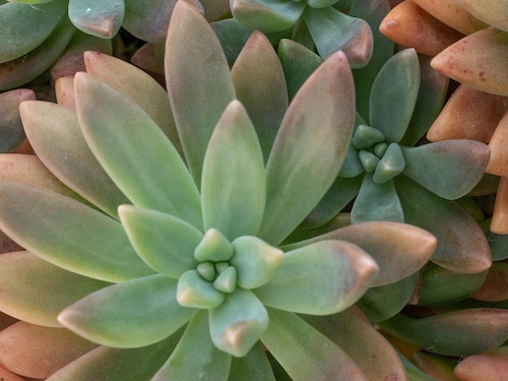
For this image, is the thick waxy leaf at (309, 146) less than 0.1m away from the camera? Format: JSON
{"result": false}

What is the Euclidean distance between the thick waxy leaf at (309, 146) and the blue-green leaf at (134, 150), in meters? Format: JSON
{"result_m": 0.037}

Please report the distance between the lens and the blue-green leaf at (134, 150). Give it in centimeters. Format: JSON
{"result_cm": 23.5}

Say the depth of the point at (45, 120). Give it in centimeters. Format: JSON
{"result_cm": 25.1}

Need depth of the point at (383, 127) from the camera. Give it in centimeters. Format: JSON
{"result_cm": 26.1}

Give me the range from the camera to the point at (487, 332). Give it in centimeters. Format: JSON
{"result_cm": 26.2}

